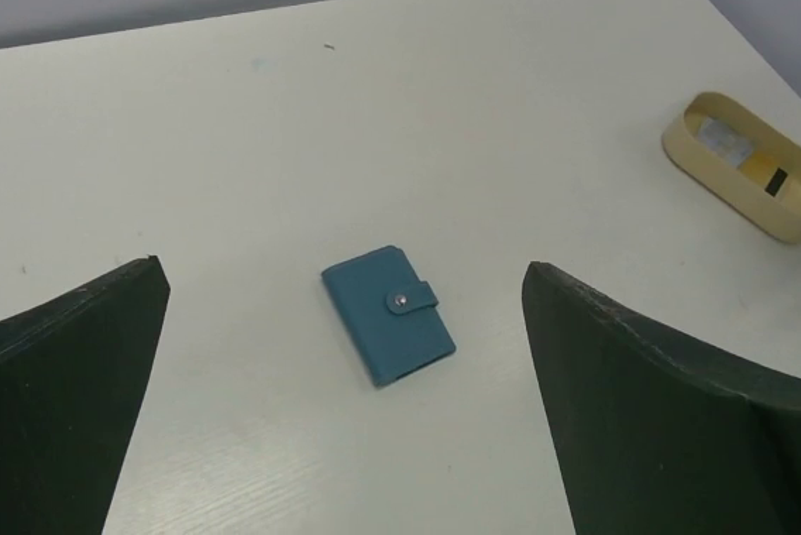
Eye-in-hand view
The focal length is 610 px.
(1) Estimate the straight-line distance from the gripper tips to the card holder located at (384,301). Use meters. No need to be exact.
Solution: About 0.37 m.
